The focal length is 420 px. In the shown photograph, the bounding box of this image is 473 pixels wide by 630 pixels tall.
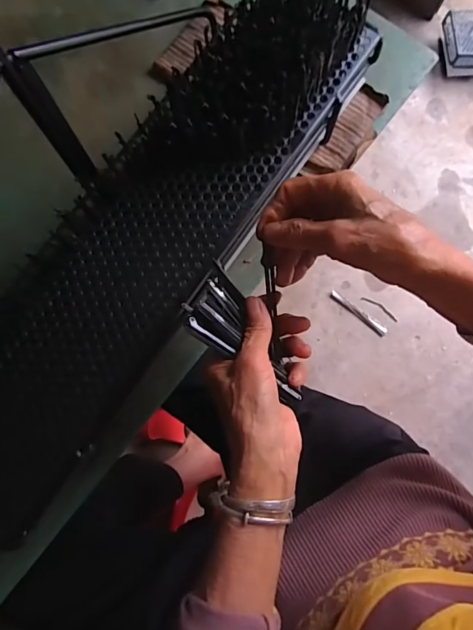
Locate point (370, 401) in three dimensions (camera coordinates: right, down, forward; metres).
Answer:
(0.332, 0.214, 1.049)

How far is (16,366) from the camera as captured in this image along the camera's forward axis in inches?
15.14

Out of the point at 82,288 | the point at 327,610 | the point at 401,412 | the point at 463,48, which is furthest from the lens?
the point at 463,48

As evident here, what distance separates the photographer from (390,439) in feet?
1.533

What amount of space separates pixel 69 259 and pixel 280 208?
203 mm

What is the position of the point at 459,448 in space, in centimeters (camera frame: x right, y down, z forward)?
(54.7, 32.8, 103.6)

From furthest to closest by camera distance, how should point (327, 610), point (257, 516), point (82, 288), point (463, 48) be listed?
point (463, 48) > point (82, 288) > point (327, 610) > point (257, 516)

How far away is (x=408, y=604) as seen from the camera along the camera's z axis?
0.273m

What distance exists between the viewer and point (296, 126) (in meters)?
0.423

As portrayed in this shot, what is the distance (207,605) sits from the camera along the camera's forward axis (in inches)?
11.16

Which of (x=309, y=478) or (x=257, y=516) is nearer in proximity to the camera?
(x=257, y=516)

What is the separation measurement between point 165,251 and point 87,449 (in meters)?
0.197

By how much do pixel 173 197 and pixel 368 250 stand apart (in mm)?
202

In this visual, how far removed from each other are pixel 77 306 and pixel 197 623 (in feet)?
0.879

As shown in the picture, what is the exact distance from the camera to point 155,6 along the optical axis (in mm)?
544

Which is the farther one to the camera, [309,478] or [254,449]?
[309,478]

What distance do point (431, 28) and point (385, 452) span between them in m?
1.357

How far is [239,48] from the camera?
38.8 cm

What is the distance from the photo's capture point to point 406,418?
40.68 inches

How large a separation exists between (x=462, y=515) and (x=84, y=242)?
429 millimetres

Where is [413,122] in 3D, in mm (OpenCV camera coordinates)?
(504, -549, 1204)

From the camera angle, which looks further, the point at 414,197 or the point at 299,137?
the point at 414,197

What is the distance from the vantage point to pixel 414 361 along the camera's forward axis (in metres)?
1.112
